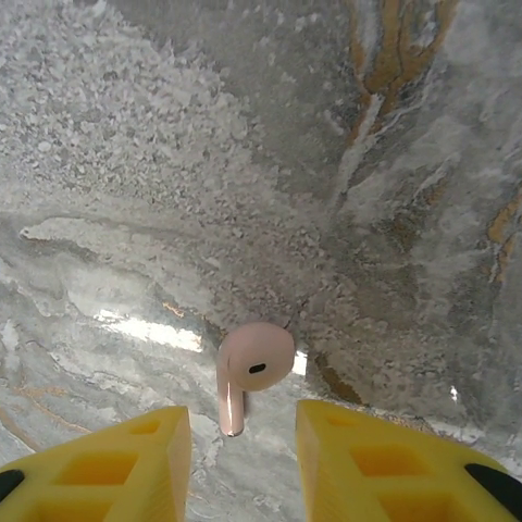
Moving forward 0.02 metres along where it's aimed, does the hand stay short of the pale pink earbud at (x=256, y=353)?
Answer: No.
